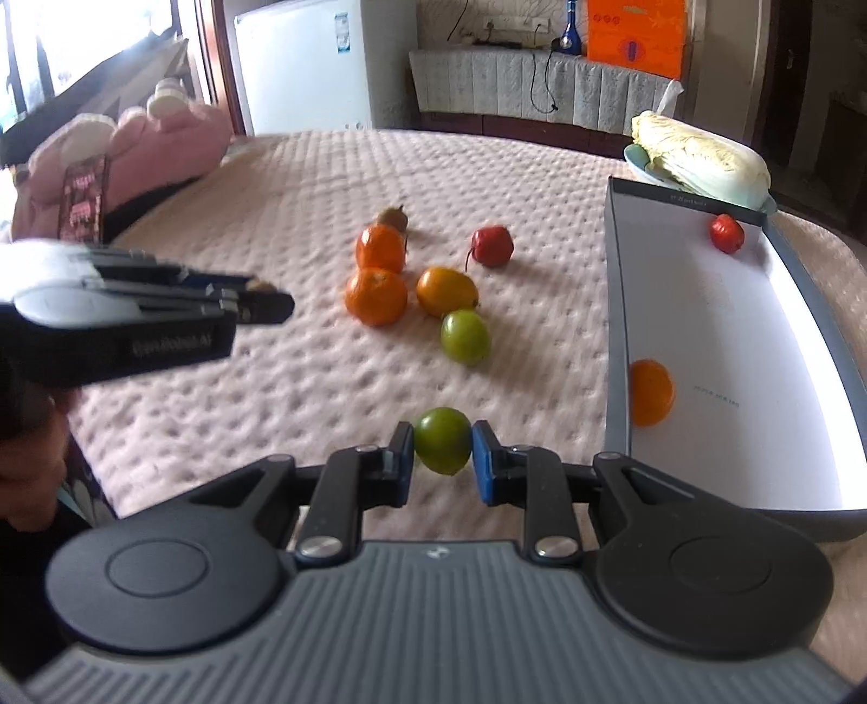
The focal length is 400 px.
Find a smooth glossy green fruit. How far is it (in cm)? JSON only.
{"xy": [442, 440], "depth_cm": 14.2}
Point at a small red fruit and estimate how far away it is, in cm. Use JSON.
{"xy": [726, 232], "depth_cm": 28.9}
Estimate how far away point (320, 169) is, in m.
0.48
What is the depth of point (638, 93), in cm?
128.2
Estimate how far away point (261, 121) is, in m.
1.90
